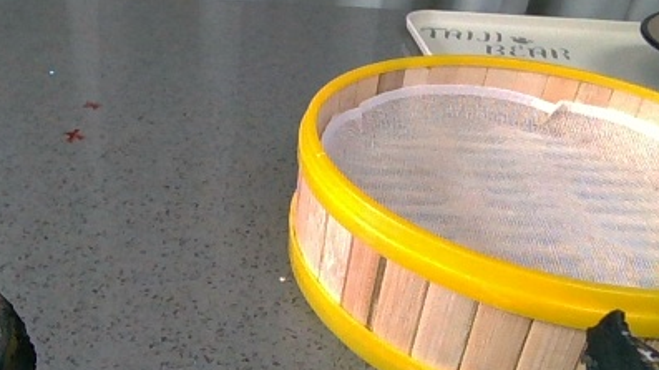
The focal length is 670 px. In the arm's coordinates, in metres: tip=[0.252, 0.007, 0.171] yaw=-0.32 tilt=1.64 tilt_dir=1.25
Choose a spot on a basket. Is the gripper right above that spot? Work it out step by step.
Basket: pixel (472, 326)
Where the gripper would land: below the picture
Gap right in the picture ≈ 0.073 m
Gap up in the picture ≈ 0.103 m
Picture right, in the arm's axes = (cos(yaw), sin(yaw)) = (cos(-0.32), sin(-0.32)) = (0.949, -0.315)
Picture up, in the arm's axes = (-sin(yaw), cos(yaw)) = (0.315, 0.949)
Move = gap right · picture right + gap up · picture up = 0.073 · (0.949, -0.315) + 0.103 · (0.315, 0.949) = (0.102, 0.075) m
Goal = tip + move = (0.252, 0.007) + (0.102, 0.075) = (0.354, 0.082) m
Length of the move = √(0.102² + 0.075²) = 0.127 m
Lined up (within 0.02 m)? 0.127 ≥ 0.02, so no
